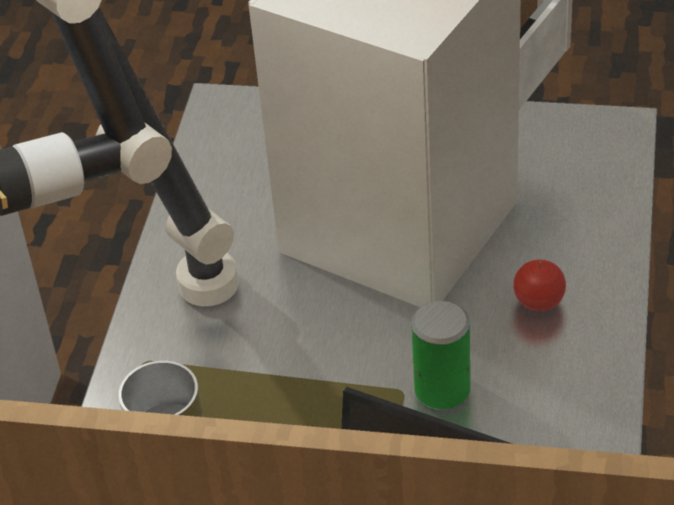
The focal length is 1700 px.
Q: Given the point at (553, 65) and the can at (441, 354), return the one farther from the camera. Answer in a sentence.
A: Given the point at (553, 65) and the can at (441, 354), the farther one from the lens is the point at (553, 65).
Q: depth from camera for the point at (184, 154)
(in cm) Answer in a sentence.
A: The point at (184, 154) appears at a camera distance of 233 cm.
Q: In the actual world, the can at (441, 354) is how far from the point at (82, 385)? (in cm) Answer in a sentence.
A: The direct distance between the can at (441, 354) and the point at (82, 385) works out to 120 cm.
